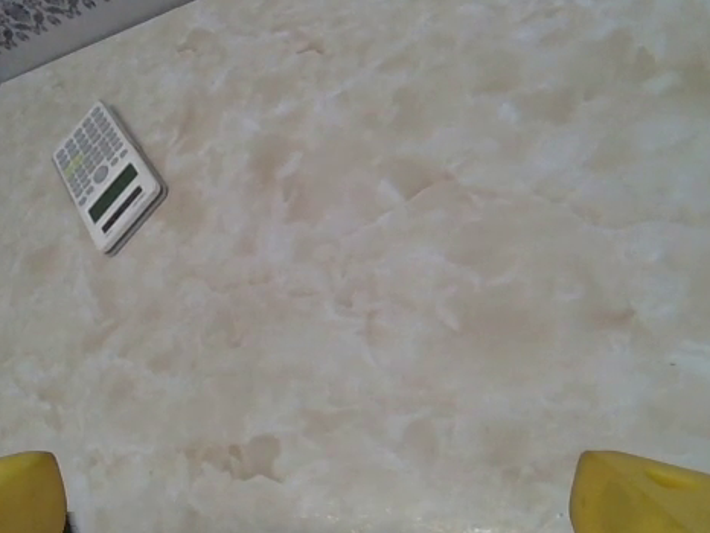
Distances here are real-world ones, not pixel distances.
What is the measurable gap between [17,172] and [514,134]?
0.55m

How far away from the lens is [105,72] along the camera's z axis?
0.62 meters

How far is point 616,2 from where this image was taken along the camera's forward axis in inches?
13.97

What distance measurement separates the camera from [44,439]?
460 millimetres

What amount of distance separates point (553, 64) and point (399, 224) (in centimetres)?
13.1

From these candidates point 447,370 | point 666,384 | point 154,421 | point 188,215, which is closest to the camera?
point 666,384

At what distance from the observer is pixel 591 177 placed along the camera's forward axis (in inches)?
12.79

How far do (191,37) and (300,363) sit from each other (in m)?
0.36

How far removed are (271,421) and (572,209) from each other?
21.1 centimetres

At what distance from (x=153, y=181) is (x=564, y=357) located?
349mm

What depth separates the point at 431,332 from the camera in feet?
1.10

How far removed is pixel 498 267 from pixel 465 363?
0.181ft

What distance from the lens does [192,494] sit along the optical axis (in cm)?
37.4

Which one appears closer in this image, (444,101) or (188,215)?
(444,101)

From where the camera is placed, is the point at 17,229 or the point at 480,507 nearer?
the point at 480,507

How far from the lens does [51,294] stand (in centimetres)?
52.6

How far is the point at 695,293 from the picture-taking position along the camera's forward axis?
0.925 ft

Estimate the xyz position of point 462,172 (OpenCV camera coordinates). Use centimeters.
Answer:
(6.4, -5.6, 36.4)

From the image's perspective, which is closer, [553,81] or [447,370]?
[447,370]

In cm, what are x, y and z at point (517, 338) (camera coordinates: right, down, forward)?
(8.2, 3.7, 31.3)

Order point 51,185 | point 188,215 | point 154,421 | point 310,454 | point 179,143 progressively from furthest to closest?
point 51,185 → point 179,143 → point 188,215 → point 154,421 → point 310,454

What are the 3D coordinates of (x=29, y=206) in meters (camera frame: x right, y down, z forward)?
(-0.339, -0.063, 0.600)

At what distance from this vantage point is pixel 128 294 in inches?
18.61
